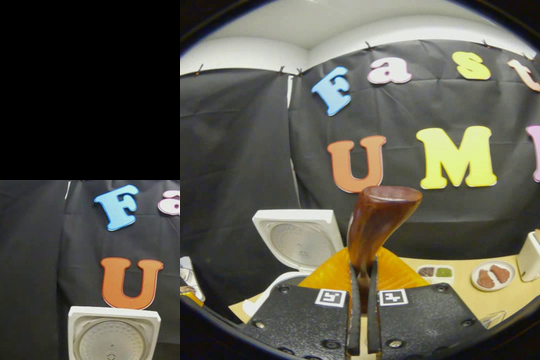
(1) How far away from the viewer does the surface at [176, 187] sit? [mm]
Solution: around 871 millimeters
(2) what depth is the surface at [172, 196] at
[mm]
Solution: around 867 millimeters
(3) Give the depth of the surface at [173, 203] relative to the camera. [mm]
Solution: around 856 millimeters
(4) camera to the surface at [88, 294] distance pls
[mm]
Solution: around 897 millimeters
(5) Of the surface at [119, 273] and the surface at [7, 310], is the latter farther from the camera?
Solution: no
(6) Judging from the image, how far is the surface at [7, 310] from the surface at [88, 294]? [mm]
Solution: around 399 millimeters
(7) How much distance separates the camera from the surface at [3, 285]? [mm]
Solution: around 731 millimeters
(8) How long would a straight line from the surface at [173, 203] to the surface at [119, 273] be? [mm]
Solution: around 528 millimeters
